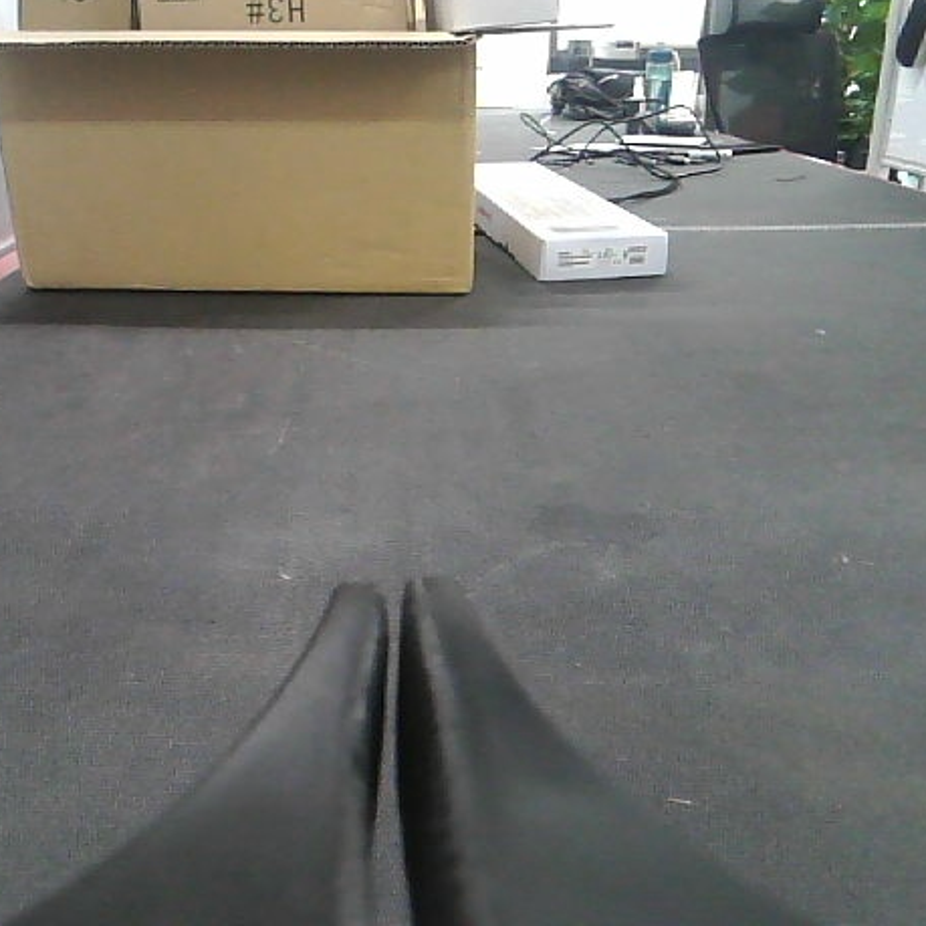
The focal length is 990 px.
Of the pair the flat white box near x=567, y=222 and the large cardboard box near x=237, y=156, the one farther out is the flat white box.
From one end to the other, the large cardboard box near x=237, y=156 is roughly 436 mm.
Between the large cardboard box near x=237, y=156 and the flat white box near x=567, y=222, the distance is 374 mm.
